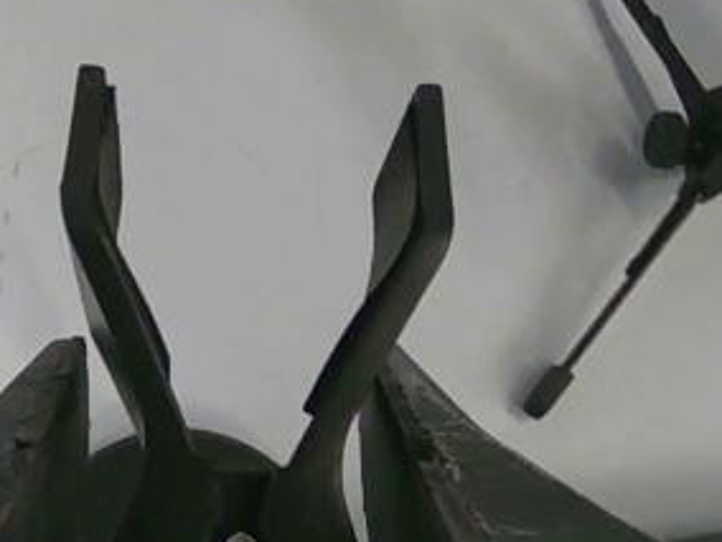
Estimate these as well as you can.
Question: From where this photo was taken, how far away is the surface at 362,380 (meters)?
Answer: approximately 0.116 meters

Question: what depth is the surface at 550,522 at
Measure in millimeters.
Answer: approximately 88 millimeters

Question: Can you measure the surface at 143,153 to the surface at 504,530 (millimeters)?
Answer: approximately 353 millimeters

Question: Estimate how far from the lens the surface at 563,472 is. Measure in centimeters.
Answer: approximately 41.9 centimeters

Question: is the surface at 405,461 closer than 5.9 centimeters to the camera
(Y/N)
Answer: N

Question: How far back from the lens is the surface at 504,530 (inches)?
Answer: approximately 3.4 inches

